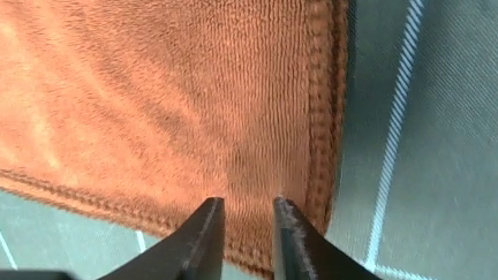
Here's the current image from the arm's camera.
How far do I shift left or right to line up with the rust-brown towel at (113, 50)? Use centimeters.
4.5 left
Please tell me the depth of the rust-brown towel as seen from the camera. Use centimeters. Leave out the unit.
15.1
